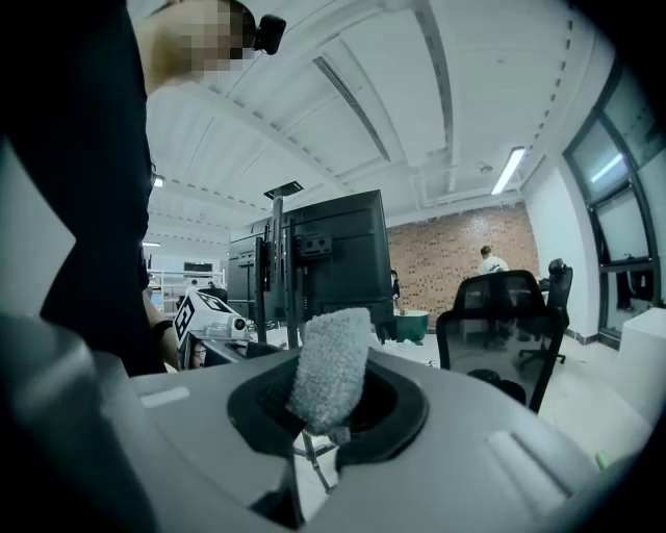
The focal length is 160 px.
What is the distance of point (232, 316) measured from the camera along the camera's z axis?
209 millimetres

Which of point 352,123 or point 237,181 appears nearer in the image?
point 352,123

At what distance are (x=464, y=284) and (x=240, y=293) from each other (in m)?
1.283

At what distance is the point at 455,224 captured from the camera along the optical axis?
278.9cm

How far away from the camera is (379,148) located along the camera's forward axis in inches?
59.64

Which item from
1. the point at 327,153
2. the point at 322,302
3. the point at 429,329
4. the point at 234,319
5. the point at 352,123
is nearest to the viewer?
the point at 234,319

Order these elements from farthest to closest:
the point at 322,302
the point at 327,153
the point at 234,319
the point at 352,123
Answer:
1. the point at 327,153
2. the point at 352,123
3. the point at 322,302
4. the point at 234,319

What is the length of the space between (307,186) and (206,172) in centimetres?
162.5

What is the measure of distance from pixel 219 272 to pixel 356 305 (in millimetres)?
5352

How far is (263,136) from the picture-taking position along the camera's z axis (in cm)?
127.4

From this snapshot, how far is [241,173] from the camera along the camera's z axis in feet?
6.378

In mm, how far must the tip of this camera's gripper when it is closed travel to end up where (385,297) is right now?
680

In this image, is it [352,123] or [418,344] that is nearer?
[352,123]

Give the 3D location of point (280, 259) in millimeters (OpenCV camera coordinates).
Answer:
(-287, -38, 805)

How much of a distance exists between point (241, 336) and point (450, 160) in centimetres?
296.6

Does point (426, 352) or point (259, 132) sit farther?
point (426, 352)

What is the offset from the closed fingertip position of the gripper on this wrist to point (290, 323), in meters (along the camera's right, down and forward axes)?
(-0.206, 0.221, 0.617)

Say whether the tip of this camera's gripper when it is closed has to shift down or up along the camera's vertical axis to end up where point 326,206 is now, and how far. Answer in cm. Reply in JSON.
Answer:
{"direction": "up", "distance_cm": 41.1}

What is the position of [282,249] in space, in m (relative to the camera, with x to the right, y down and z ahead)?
(-0.281, -0.095, 0.820)

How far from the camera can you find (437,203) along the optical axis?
2.804 metres

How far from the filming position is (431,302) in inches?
116.77

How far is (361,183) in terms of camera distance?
257.3cm

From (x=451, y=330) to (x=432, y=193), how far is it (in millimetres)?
3183

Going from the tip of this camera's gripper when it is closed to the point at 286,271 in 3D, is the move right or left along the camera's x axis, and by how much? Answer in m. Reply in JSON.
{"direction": "left", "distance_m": 0.229}

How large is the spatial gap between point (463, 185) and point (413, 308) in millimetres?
2700

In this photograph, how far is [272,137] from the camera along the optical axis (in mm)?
1335

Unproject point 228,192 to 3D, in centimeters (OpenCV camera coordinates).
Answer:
(-186.5, -131.5, 229.8)
